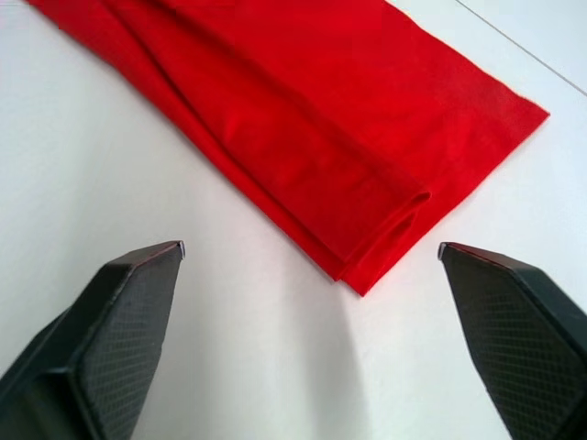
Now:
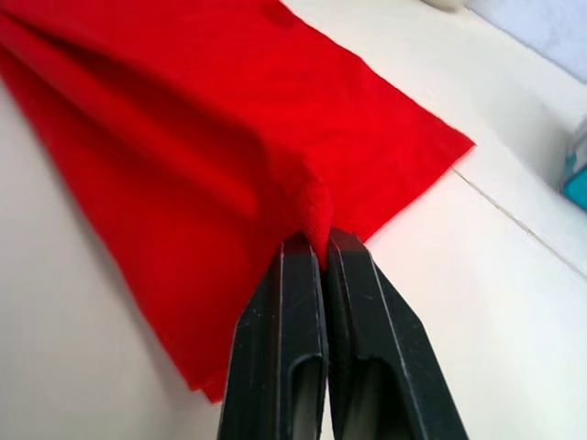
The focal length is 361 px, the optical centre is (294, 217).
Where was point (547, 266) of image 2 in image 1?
out of view
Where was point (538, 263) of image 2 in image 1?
out of view
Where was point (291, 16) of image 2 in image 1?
out of view
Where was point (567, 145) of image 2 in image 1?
out of view
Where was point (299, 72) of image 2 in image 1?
out of view
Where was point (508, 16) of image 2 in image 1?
out of view
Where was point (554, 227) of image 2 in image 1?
out of view
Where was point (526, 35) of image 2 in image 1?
out of view
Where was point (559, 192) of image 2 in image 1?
out of view
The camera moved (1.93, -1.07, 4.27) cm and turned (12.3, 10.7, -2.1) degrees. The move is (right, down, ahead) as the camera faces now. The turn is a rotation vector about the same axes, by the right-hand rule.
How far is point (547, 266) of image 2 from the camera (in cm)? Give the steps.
Match in image 1: out of view, so can't triangulate
Estimated depth ≈ 22.6 cm
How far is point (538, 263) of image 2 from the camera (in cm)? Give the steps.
Match in image 1: out of view, so can't triangulate
Estimated depth ≈ 22.6 cm
